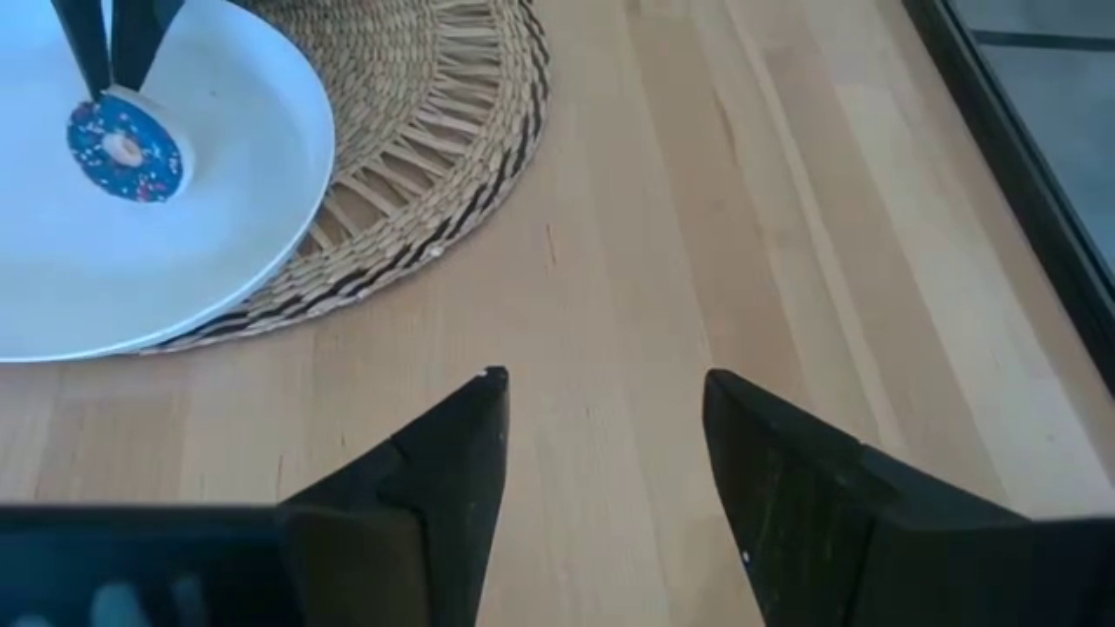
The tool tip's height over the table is 5.8 in.
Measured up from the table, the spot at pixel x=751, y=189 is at 0.0 in.
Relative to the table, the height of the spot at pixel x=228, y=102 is 0.6 in.
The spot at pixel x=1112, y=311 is 0.7 in above the table.
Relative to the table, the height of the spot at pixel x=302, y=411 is 0.0 in.
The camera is 9.9 in above the table.
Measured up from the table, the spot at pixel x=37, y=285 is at 0.6 in.
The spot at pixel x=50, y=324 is 0.9 in above the table.
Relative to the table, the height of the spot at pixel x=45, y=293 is 0.6 in.
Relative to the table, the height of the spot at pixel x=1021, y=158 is 0.6 in.
